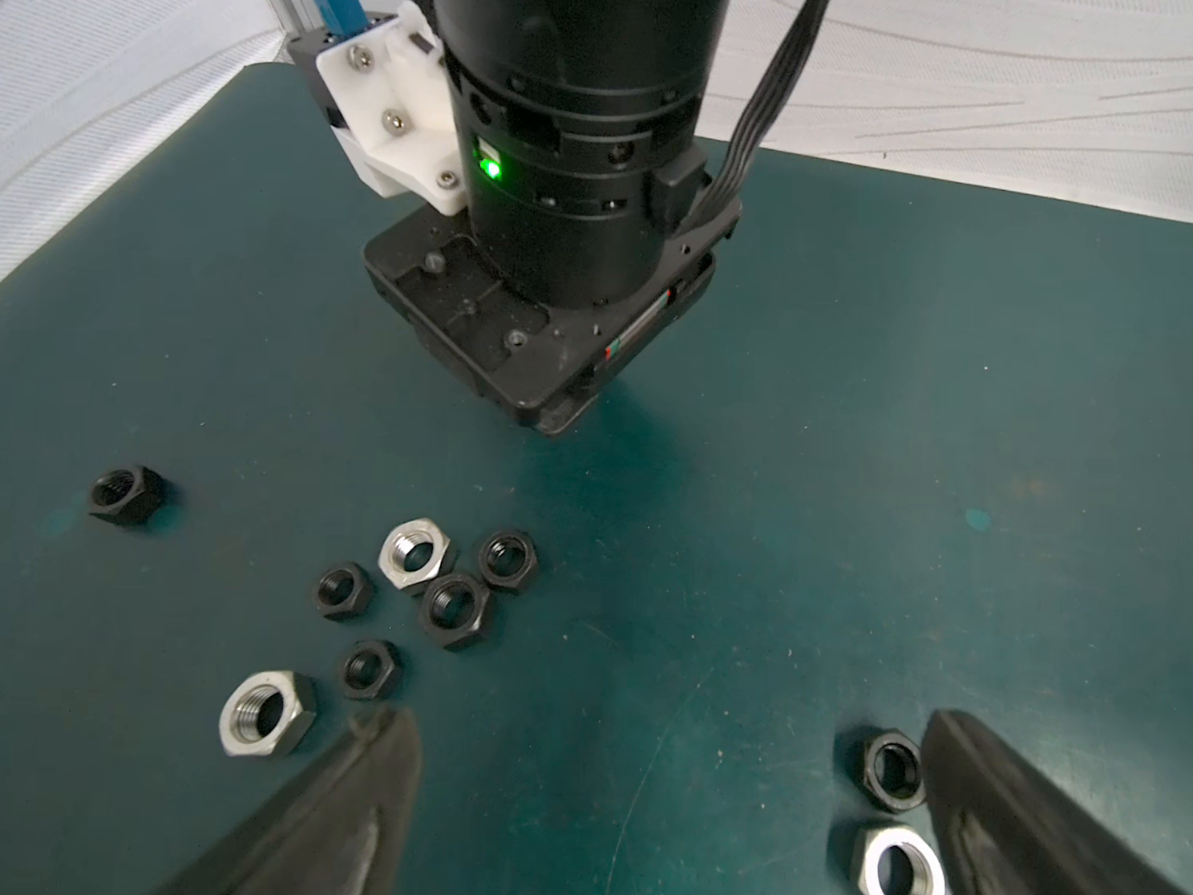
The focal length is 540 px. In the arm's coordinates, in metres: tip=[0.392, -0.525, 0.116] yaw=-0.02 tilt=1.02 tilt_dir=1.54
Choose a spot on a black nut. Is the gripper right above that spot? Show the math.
Black nut: pixel (130, 489)
Spot straight below the gripper: (666, 763)
Gap right in the picture ≈ -0.210 m
Gap up in the picture ≈ 0.088 m
Picture right, in the arm's axes = (cos(yaw), sin(yaw)) = (cos(-0.02), sin(-0.02)) = (1.000, -0.020)
Picture up, in the arm's axes = (-sin(yaw), cos(yaw)) = (0.020, 1.000)
Move = gap right × picture right + gap up × picture up = -0.210 × (1.000, -0.020) + 0.088 × (0.020, 1.000) = (-0.208, 0.092) m
New position = tip + move = (0.392, -0.525) + (-0.208, 0.092) = (0.184, -0.433) m
Distance to move = √((-0.208)² + 0.092²) = 0.227 m
Lined up (within 0.02 m)? 0.227 ≥ 0.02, so no
